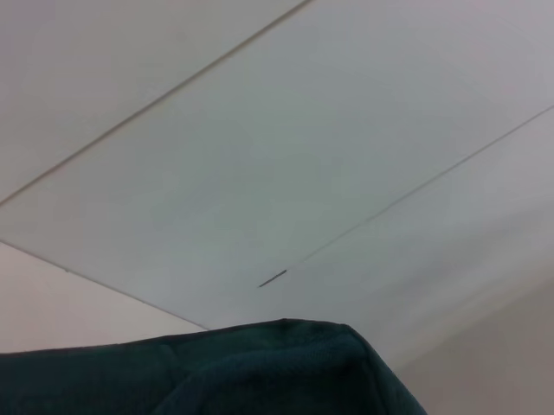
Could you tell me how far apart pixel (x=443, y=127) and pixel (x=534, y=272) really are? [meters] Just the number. 0.914
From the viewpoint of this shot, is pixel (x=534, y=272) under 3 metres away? yes
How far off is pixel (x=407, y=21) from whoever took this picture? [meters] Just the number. 0.413
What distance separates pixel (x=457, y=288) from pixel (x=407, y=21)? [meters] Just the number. 0.824
